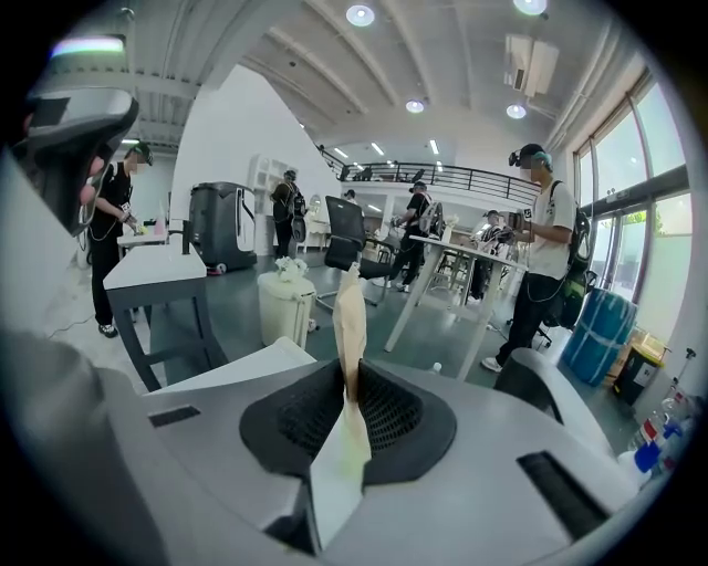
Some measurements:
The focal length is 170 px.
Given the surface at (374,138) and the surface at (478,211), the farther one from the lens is the surface at (374,138).
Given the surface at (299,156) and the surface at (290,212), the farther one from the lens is the surface at (299,156).
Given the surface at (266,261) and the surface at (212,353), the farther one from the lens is the surface at (266,261).
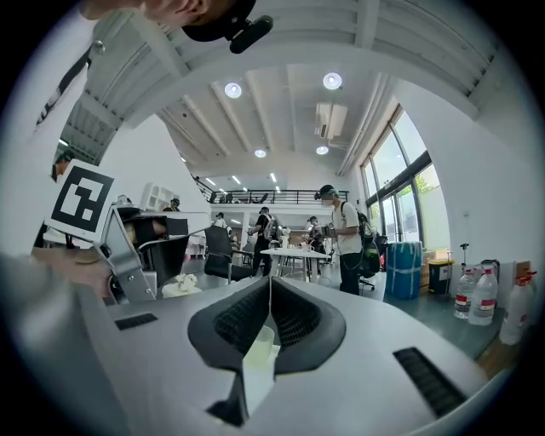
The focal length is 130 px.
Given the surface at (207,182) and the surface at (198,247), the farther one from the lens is the surface at (207,182).
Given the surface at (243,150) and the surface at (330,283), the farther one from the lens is the surface at (243,150).
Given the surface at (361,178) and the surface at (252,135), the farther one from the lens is the surface at (252,135).
